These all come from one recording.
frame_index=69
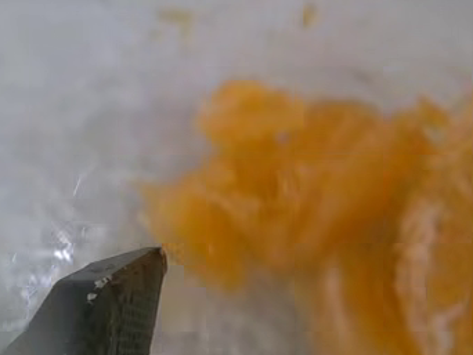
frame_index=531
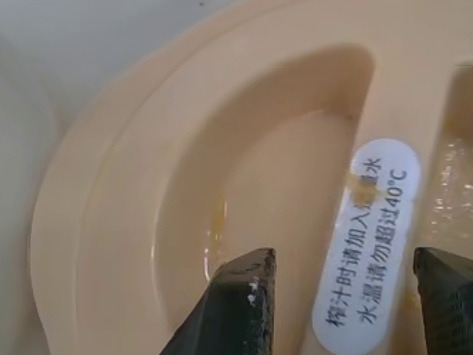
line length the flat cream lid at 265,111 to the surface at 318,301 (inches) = 2
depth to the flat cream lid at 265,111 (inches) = 5
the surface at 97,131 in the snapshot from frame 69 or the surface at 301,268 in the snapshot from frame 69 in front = surface at 301,268 in the snapshot from frame 69
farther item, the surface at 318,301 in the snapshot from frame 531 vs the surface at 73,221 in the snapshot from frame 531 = surface at 73,221 in the snapshot from frame 531
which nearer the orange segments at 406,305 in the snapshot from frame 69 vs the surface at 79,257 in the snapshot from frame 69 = orange segments at 406,305 in the snapshot from frame 69
